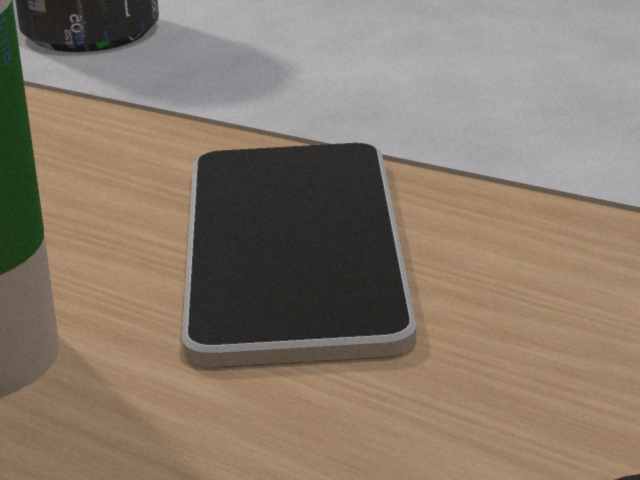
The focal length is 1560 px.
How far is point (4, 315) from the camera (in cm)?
46.0
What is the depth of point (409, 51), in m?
0.71
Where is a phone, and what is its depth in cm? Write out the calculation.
Location: (294, 259)
Edges: (187, 261), (400, 248)
Size in the image = sqrt((400 - 187)**2 + (261 - 248)**2) = 213 px
Physical size ~ 7.2 cm
Distance from the camera = focal length * physical size / size in the image = 1560 * 7.2 / 213 = 52.7 cm
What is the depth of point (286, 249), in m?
0.53
